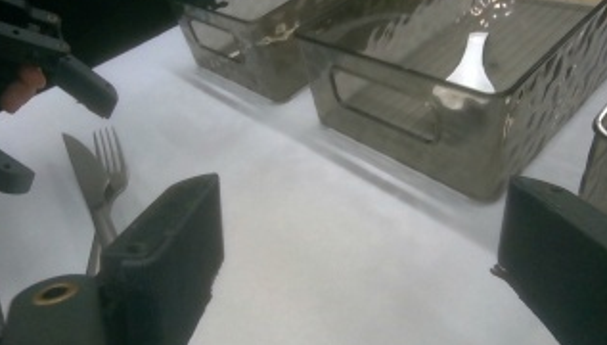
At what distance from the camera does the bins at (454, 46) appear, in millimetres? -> 360 mm from the camera.
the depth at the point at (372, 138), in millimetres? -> 283 mm.
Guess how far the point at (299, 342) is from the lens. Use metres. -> I'd say 0.205 m.
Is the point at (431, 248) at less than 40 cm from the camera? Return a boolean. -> true
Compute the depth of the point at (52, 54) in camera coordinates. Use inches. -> That's 10.3 in.
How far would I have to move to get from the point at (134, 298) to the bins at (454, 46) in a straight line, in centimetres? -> Roughly 35.9 cm in a straight line.
